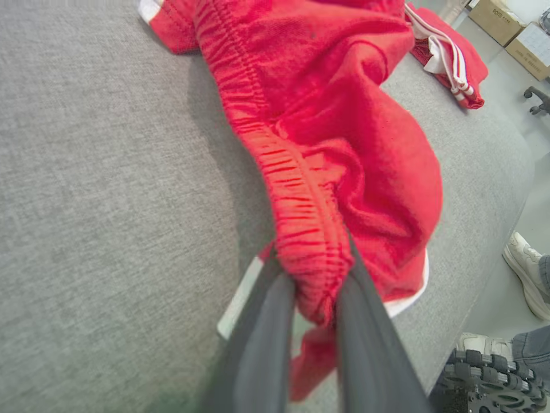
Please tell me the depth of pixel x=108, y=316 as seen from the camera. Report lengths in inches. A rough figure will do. Approx. 4 inches
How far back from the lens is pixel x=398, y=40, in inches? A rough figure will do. Approx. 4 inches
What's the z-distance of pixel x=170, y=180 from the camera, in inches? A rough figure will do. Approx. 5 inches
